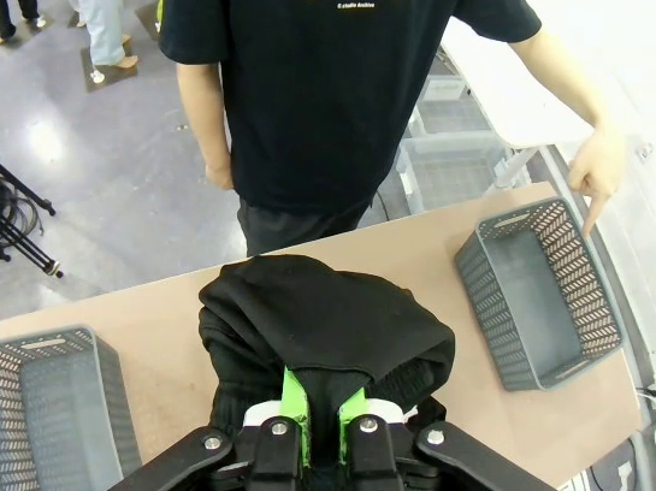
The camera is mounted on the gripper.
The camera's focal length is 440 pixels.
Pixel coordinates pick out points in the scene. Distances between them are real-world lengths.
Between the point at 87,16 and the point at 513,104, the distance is 1754 mm.
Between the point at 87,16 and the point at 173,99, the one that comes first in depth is the point at 87,16.
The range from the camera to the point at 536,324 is 758 mm.
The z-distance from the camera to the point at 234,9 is 472 mm.
